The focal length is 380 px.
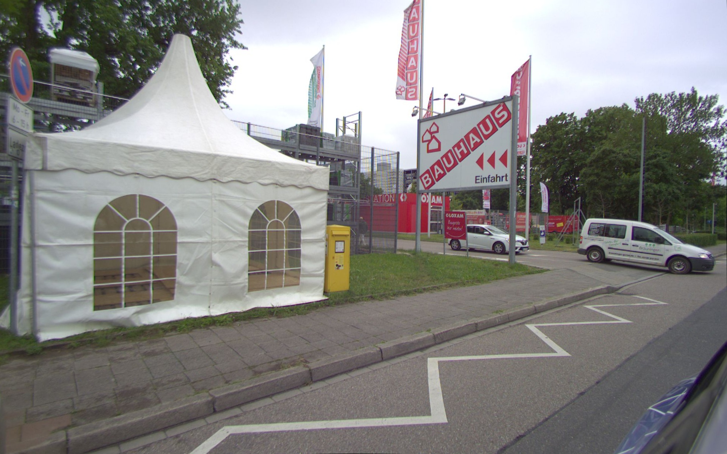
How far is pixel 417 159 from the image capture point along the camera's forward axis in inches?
606

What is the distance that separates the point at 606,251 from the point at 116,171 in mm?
17066

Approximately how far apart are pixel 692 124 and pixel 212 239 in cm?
5851

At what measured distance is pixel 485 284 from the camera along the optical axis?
9.30 m

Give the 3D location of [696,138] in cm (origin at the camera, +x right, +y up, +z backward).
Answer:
(4291, 1027, -4781)

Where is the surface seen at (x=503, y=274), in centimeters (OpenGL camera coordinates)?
(405, -139, -1049)

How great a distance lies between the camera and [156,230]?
200 inches

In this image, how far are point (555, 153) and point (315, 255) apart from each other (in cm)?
7294

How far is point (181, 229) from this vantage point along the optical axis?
5299mm

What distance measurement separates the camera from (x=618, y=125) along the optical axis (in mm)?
61254

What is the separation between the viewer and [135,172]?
4956 mm

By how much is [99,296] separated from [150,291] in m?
0.69

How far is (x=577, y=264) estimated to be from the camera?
1422cm

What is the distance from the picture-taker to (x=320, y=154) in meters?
13.3

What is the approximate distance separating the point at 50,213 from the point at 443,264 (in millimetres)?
9536

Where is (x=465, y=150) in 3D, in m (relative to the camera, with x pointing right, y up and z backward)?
(3.95, 2.57, -13.81)

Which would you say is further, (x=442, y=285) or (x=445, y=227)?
(x=445, y=227)

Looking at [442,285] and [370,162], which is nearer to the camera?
[442,285]

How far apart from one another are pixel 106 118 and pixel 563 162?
241ft

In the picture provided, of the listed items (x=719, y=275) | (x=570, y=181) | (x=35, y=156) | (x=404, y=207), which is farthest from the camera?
(x=570, y=181)

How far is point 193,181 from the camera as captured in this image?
5.40 metres

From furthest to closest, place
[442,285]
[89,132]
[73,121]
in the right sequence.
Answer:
[73,121] > [442,285] > [89,132]

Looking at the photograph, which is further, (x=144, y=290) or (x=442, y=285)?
(x=442, y=285)
